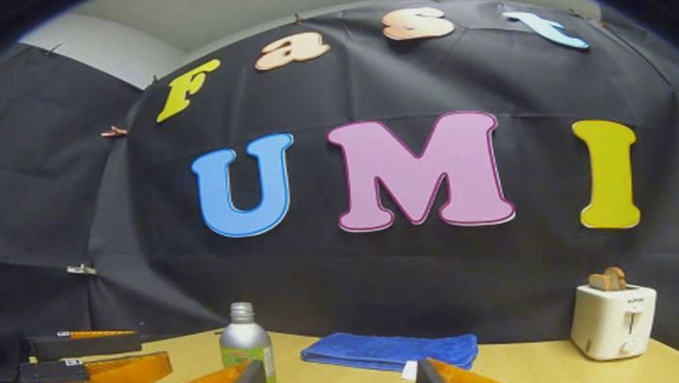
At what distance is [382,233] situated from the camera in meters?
0.56

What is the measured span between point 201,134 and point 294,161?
0.35 m

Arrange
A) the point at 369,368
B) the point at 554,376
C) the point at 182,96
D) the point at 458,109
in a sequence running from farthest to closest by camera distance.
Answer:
1. the point at 182,96
2. the point at 458,109
3. the point at 369,368
4. the point at 554,376

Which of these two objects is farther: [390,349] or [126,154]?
[126,154]

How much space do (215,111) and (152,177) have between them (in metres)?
0.31

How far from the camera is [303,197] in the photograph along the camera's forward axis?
24.65 inches

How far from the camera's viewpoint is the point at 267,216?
0.66 meters

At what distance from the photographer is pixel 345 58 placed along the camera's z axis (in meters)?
0.60

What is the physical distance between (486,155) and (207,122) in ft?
2.35

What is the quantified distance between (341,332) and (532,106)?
2.348 feet

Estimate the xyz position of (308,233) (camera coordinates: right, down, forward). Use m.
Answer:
(-0.068, 0.103, 0.619)

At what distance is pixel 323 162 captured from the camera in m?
0.61

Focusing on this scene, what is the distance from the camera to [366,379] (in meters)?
0.37

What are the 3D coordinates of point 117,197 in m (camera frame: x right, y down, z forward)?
(-0.719, -0.049, 0.721)

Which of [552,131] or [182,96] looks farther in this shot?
[182,96]

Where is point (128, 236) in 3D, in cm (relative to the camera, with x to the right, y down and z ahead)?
(-68.1, 10.3, 72.3)

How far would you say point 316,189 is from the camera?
0.61 metres

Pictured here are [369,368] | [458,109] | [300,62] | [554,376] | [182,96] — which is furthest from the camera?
[182,96]

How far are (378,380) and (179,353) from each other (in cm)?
48.9

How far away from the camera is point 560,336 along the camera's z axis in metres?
0.38

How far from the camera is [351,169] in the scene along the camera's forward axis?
586mm

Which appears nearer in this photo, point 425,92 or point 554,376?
point 554,376

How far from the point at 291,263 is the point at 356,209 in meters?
0.21
